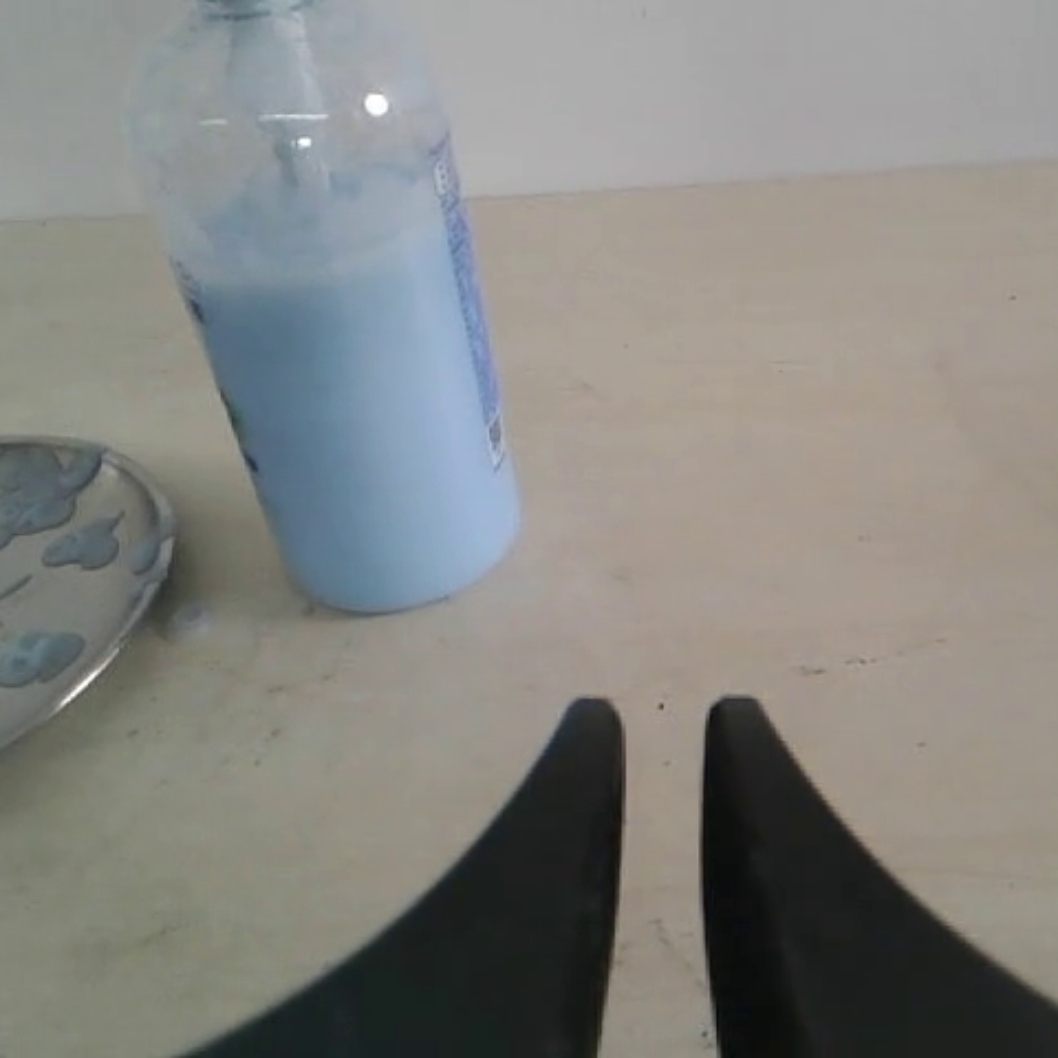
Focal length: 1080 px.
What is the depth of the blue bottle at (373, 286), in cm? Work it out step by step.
True span ≈ 8.2 cm
Edges: (199, 328), (473, 263)
Span in pixels = √((473 - 199)² + (328 - 263)²) = 282 px
Depth = focal length · true span / span in pixels = 1080 · 8.2 / 282 = 31.4 cm
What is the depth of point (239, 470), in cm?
45.9
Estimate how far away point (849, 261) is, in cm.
57.3
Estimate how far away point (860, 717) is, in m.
0.33
